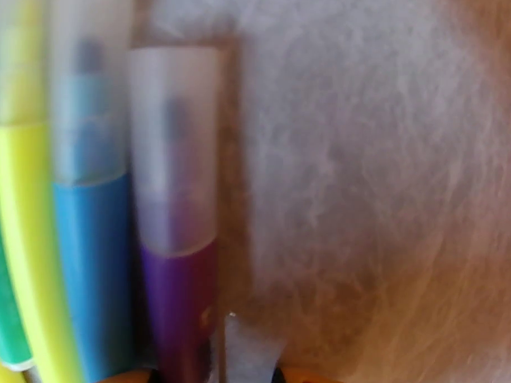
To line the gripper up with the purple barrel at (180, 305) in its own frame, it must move 0.031 meters up.
